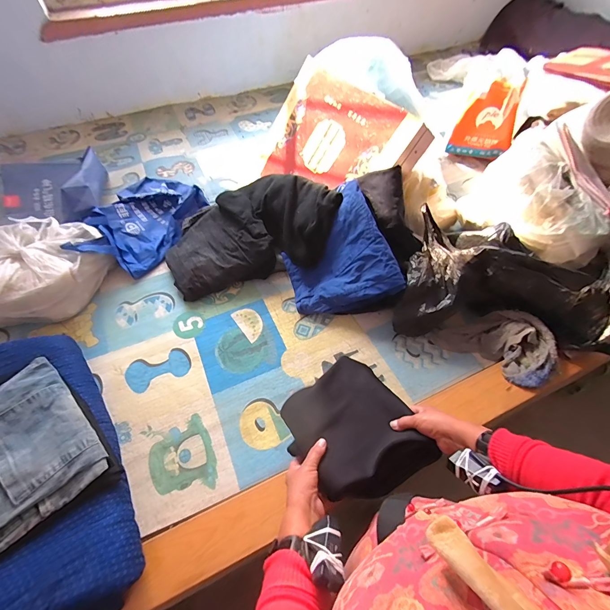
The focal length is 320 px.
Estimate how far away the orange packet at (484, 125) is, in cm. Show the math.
Edges: (497, 79), (478, 159)
Physical size ≈ 28.5 cm
Apparent size = √((497 - 478)² + (159 - 79)²) = 82 px
Distance = focal length · physical size / apparent size = 320 · 28.5 / 82 = 111.2 cm
